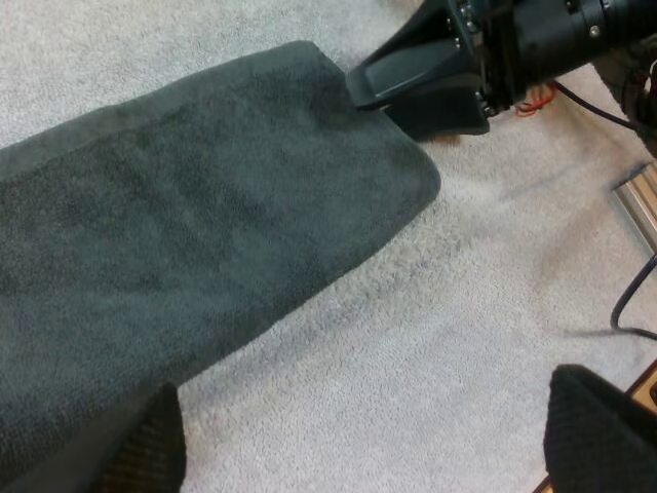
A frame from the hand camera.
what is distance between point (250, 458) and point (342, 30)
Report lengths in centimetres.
28.6 centimetres
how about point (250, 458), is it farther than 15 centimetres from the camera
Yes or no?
yes
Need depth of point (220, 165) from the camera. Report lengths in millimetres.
350 millimetres
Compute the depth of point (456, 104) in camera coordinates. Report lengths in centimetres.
38.6 centimetres
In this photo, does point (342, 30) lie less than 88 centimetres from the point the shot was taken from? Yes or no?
yes
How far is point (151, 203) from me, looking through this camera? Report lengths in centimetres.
32.5 centimetres
